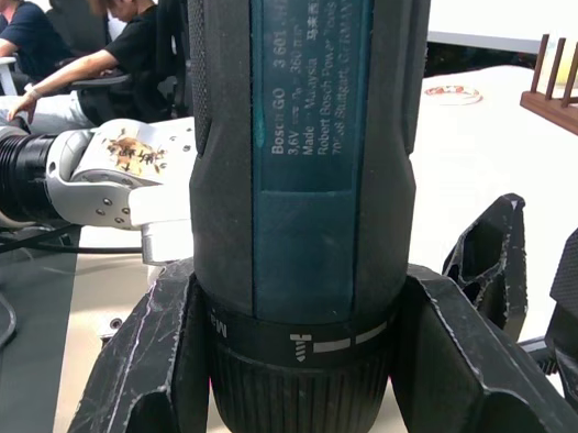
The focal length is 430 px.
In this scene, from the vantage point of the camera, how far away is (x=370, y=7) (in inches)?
2.29

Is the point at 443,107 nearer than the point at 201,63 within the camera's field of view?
No

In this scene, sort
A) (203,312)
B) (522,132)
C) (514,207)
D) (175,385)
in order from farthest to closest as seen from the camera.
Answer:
1. (522,132)
2. (514,207)
3. (203,312)
4. (175,385)

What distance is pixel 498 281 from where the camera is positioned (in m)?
0.118

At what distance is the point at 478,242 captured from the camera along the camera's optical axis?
0.127 m

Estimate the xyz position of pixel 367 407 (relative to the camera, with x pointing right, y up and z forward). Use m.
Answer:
(0.015, -0.036, 0.082)

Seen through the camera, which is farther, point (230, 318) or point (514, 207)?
point (514, 207)

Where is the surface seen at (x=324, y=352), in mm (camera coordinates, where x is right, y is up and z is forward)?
(6, -22, 69)

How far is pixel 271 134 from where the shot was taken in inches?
2.38

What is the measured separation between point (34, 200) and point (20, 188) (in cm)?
1.1

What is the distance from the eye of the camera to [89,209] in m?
0.243

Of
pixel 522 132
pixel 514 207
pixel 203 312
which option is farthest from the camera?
pixel 522 132

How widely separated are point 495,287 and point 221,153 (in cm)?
9.1

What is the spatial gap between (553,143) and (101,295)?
20.37 inches

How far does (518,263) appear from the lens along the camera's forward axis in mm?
116

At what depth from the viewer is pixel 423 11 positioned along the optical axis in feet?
0.214

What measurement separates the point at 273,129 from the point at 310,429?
5.3 centimetres

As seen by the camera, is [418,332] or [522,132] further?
[522,132]

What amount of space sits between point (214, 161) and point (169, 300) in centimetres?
2.4

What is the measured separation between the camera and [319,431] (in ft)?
0.255

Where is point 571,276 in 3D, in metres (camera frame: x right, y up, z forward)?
(0.096, -0.020, 0.150)

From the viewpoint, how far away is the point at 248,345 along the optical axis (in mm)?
70

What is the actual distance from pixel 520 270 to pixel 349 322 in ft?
0.232
